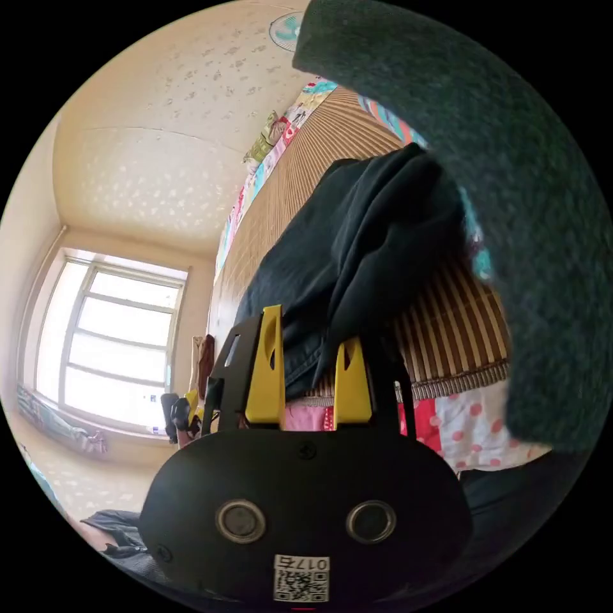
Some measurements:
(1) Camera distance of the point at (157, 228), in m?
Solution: It's roughly 1.358 metres from the lens.
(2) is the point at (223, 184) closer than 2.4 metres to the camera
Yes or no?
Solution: yes
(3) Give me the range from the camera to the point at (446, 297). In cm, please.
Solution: Depth: 9.6 centimetres.
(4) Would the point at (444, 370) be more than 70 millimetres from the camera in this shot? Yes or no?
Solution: yes
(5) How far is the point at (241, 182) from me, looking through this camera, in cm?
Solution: Depth: 118.9 centimetres.
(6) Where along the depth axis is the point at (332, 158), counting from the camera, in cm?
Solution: Looks like 23.9 centimetres.
